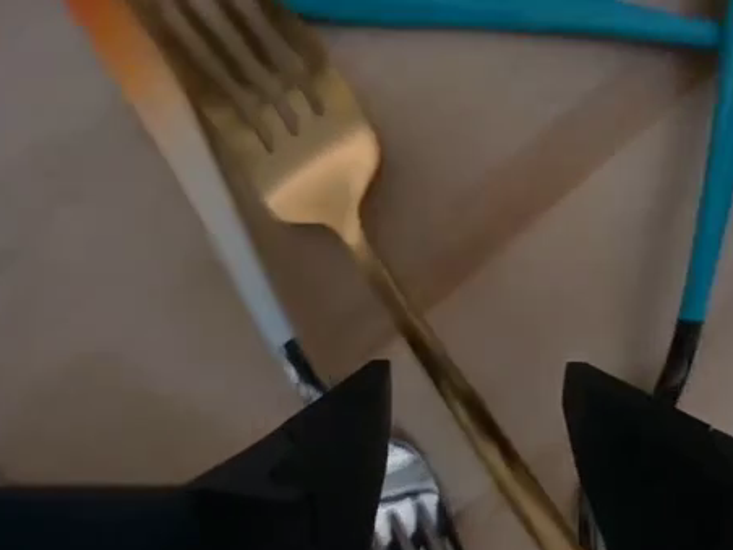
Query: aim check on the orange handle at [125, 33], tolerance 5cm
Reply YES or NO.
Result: NO
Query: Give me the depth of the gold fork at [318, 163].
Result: roughly 10cm
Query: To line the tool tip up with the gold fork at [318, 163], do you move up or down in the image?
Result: up
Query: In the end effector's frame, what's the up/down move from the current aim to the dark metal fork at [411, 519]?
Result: down 4cm
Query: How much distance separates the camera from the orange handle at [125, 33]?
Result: roughly 9cm
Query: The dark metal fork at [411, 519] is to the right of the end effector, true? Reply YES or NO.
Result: NO
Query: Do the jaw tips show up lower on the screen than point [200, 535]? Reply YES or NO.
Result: NO
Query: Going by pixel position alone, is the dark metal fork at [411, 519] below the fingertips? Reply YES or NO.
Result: YES
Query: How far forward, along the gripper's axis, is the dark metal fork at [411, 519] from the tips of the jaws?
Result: roughly 1cm
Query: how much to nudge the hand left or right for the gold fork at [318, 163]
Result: left 3cm
